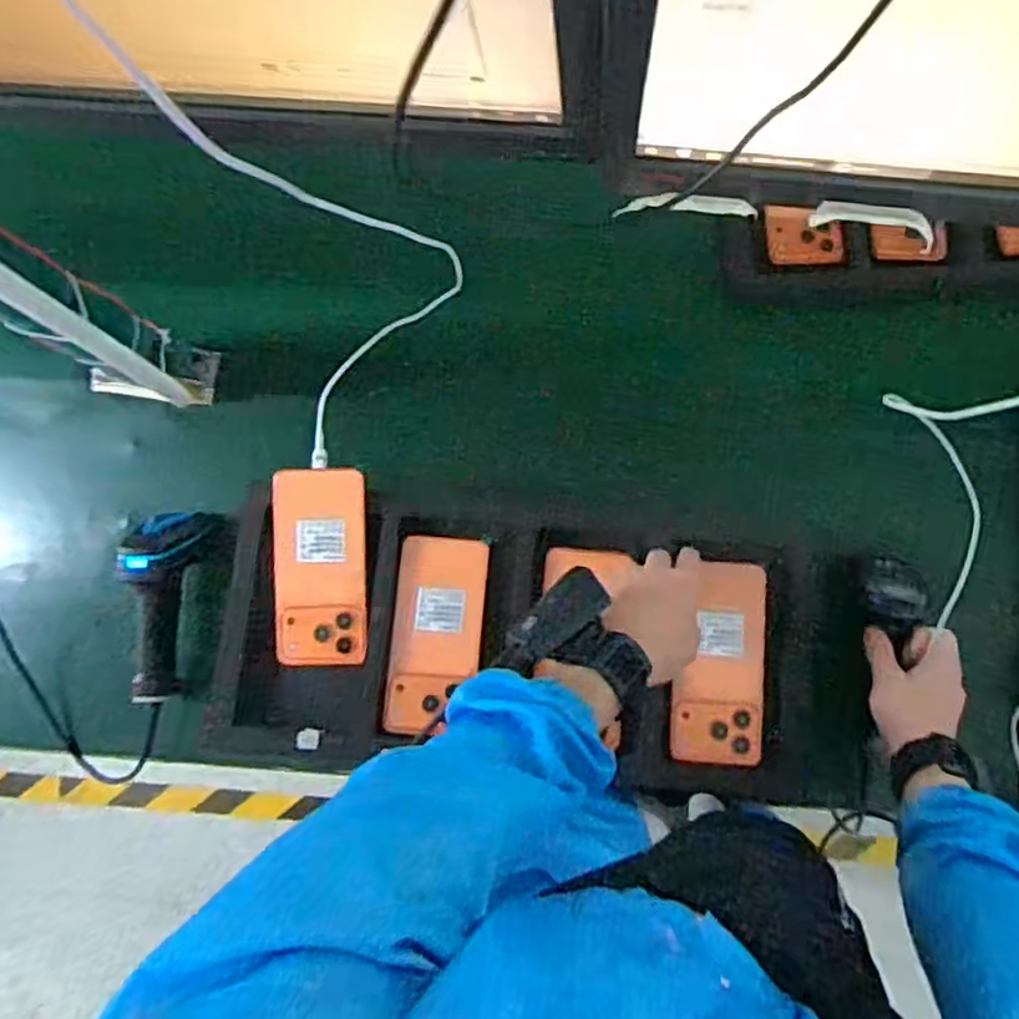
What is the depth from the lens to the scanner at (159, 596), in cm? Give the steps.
Edge pixels: (196, 511), (137, 704)
True span parallel to the image plane ~ 18.5 cm
Span in the image = sqrt((196 - 137)**2 + (704 - 511)**2) = 202 px
Focal length ~ 790 px
Depth = focal length * true span / span in the image = 790 * 18.5 / 202 = 72.4 cm
